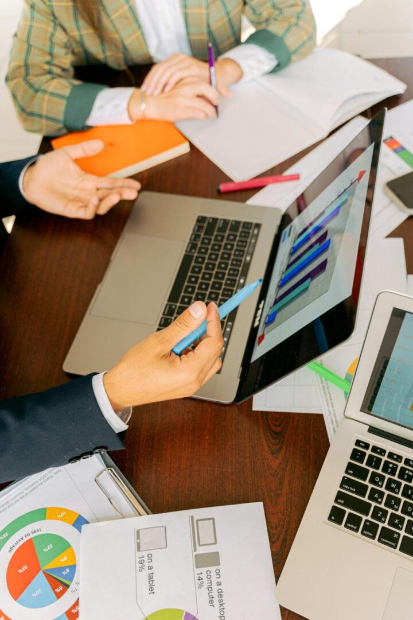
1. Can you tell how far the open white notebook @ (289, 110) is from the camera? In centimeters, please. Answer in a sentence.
That's 112.9 centimetres.
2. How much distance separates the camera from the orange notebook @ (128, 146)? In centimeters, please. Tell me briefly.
113.1 centimetres.
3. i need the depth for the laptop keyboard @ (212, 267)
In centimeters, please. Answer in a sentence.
The laptop keyboard @ (212, 267) sits about 98.1 centimetres away.
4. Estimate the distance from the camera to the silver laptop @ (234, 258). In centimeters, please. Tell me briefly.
Roughly 98.5 centimetres.
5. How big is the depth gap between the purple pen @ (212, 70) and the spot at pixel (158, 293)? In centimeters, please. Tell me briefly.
Roughly 15.6 centimetres farther from the camera.
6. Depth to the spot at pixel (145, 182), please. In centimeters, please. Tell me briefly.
Somewhere near 109.0 centimetres.
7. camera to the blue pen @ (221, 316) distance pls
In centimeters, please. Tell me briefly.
82.8 centimetres or so.
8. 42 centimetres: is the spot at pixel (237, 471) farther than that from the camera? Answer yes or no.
Yes.
